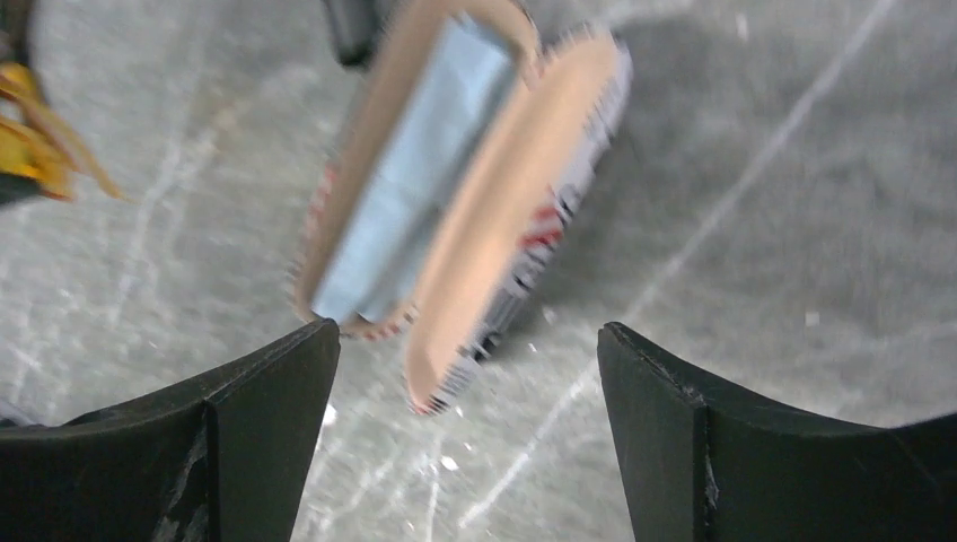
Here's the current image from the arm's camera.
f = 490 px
Q: How long is the light-blue cloth, as best you can tell in m? No need to be exact. Tell me briefly.
A: I'd guess 0.13m.
Q: How far should the jaws open to grab the light-blue cloth in m? No need to be exact. Tell me briefly.
A: 0.04m
Q: Camera distance of the light-blue cloth in m? No need to be exact. Tell me briefly.
A: Roughly 0.21m from the viewpoint.
